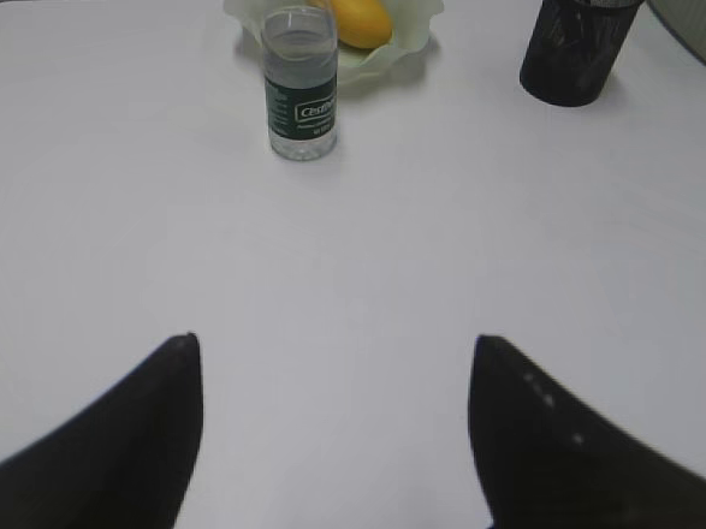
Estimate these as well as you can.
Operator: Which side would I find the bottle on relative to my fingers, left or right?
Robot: left
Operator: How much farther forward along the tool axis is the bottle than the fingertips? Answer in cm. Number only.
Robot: 34.5
